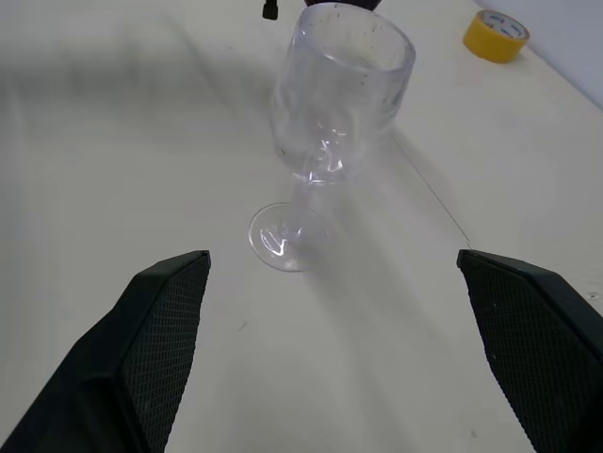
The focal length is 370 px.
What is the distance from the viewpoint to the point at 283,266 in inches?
11.74

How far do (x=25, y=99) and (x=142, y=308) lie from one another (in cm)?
37.0

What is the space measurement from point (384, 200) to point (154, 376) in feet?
1.059

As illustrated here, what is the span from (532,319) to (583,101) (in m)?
0.684

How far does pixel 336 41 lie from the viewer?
0.188 meters

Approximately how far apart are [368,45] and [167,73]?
27.8cm

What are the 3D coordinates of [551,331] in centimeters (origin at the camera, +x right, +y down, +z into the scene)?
(4.6, 1.9, 6.6)

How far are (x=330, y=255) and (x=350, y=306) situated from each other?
46 mm

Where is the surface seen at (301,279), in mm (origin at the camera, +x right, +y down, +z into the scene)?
(4, 42, 295)

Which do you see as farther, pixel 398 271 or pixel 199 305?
pixel 398 271

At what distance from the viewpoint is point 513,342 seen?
0.077 m

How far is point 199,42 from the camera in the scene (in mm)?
435

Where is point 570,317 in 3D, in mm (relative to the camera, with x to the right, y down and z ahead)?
(48, 16, 64)

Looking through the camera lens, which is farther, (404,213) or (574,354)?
(404,213)

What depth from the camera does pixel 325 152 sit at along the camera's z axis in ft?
0.650

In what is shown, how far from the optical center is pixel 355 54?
7.45 inches

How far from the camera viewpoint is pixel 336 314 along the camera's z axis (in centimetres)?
28.6

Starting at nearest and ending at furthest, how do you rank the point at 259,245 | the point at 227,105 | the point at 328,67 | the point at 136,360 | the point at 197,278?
1. the point at 136,360
2. the point at 197,278
3. the point at 328,67
4. the point at 259,245
5. the point at 227,105

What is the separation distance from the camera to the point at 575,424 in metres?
0.061

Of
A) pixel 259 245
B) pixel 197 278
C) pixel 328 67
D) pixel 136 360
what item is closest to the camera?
pixel 136 360

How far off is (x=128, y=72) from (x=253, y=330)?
0.299 m

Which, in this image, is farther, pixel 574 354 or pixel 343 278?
pixel 343 278

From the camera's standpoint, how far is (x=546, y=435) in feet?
0.221
